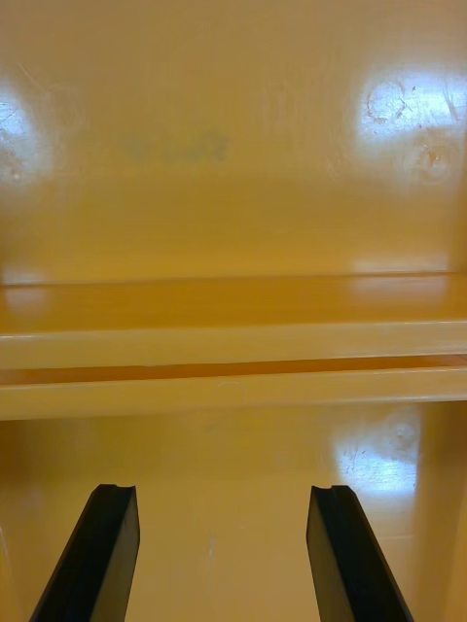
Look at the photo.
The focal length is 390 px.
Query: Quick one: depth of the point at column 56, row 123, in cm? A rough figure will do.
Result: 18cm.
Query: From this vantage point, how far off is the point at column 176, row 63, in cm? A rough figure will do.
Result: 17cm.
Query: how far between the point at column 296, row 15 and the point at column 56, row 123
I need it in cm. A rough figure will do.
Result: 12cm.
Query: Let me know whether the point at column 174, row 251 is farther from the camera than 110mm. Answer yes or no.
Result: Yes.
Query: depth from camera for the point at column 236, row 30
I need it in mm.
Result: 171mm.
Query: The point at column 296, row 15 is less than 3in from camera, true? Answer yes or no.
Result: No.
